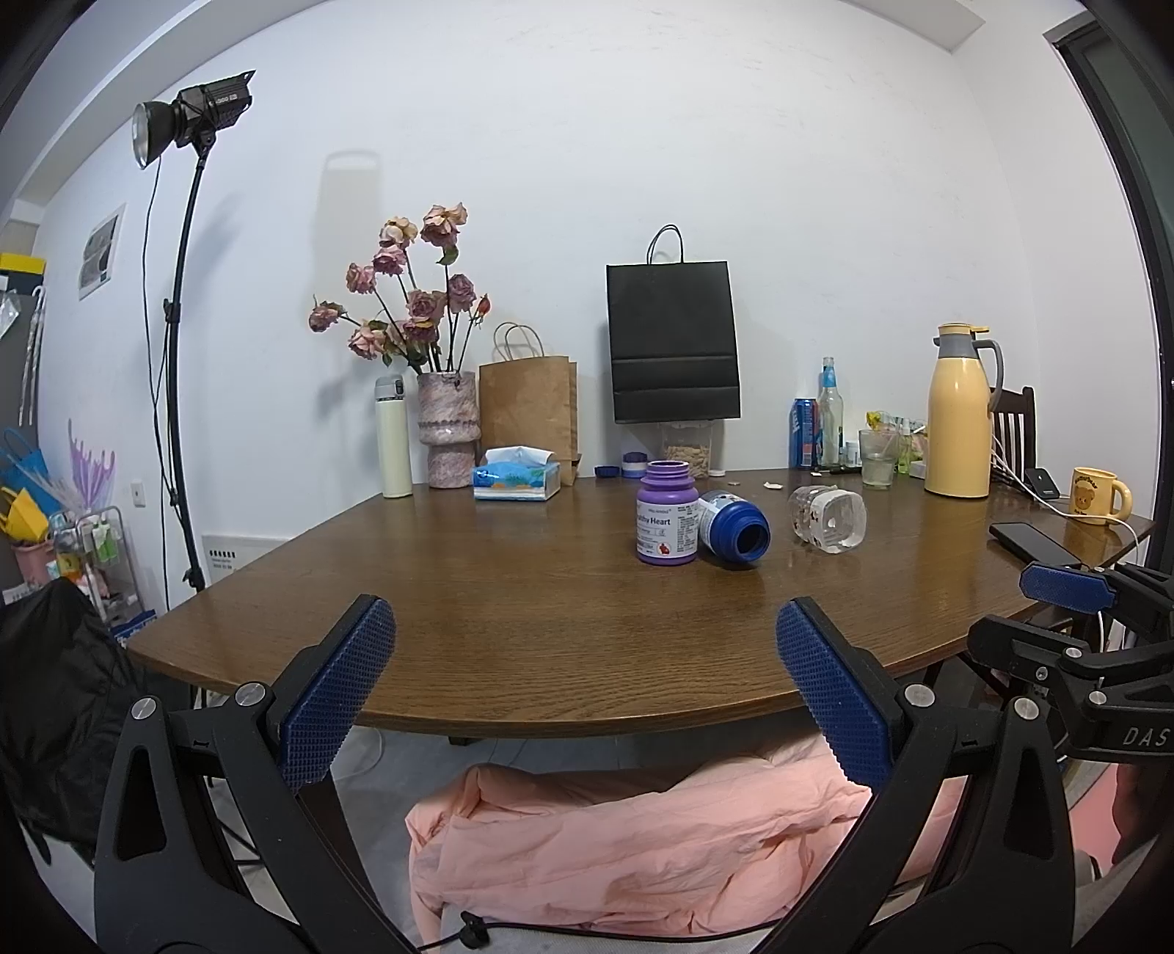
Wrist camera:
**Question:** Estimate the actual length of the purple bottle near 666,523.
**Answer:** 10.5 cm.

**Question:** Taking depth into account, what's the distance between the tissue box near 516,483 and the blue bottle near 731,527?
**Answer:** 43.7 cm.

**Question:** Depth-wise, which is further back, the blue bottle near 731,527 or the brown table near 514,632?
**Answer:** The blue bottle.

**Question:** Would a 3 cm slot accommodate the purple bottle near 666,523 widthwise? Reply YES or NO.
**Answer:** NO.

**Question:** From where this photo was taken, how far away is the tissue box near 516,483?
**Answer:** 76.9 cm.

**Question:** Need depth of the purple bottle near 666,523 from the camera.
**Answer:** 43.9 cm.

